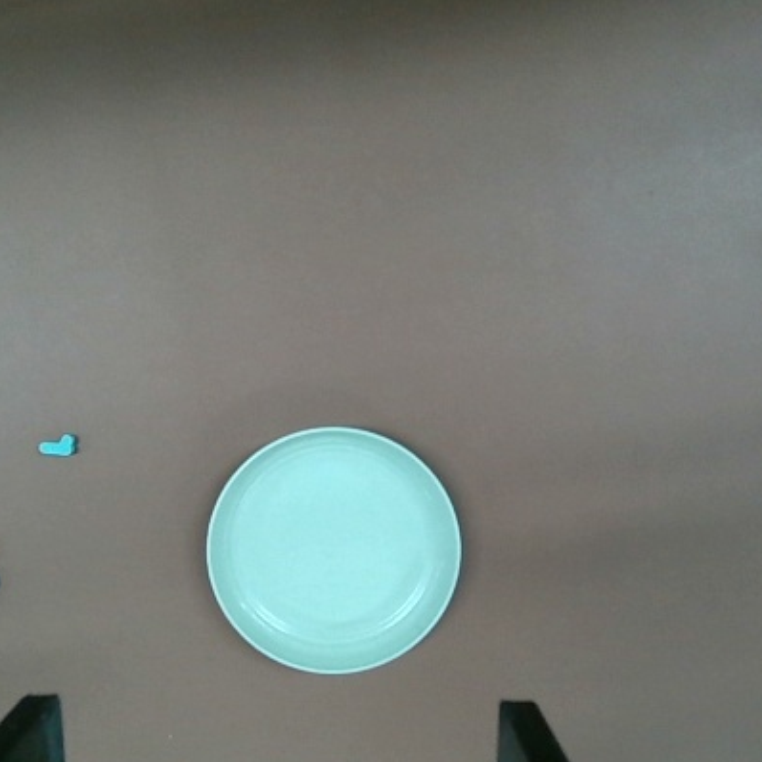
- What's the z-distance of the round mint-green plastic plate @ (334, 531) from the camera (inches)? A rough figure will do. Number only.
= 23
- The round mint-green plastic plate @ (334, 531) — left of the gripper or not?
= nope
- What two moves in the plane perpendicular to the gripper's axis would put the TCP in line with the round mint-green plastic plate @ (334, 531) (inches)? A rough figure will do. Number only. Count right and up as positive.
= (1, -2)
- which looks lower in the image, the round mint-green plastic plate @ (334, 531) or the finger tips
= the finger tips
